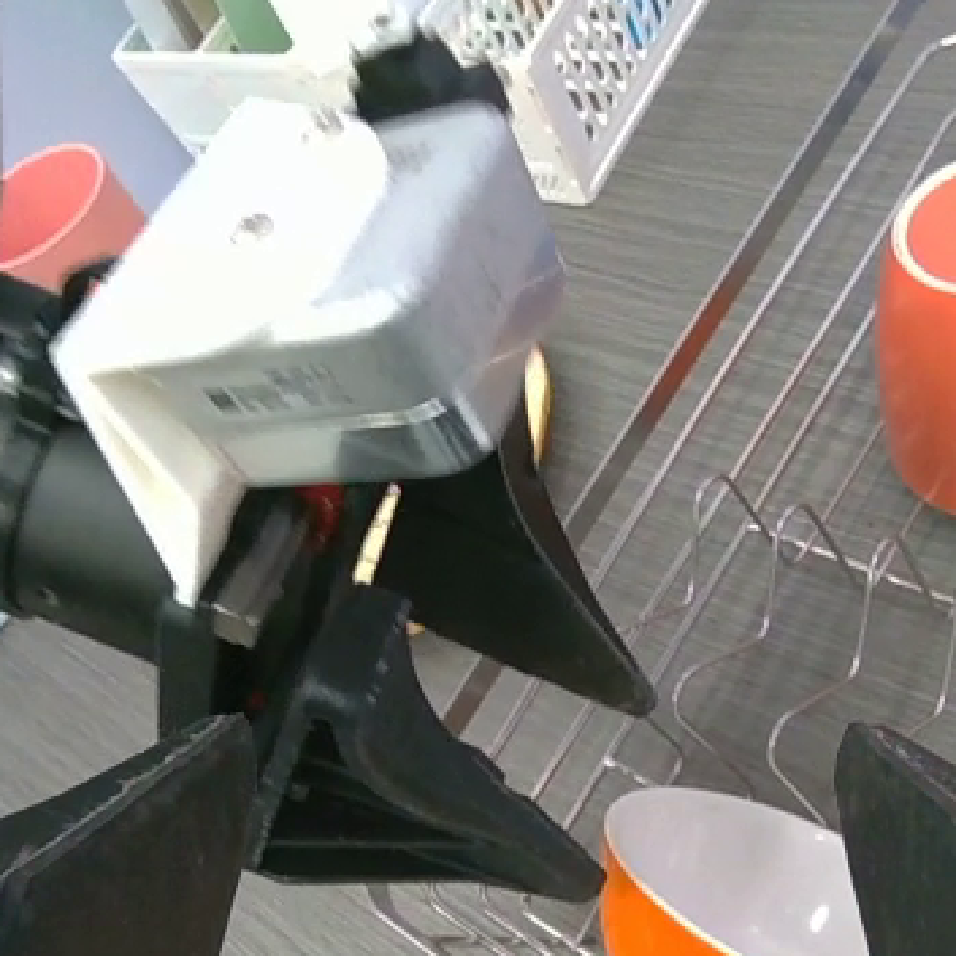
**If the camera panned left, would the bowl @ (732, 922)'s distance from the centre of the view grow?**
Yes

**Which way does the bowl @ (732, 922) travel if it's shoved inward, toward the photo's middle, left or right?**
Left

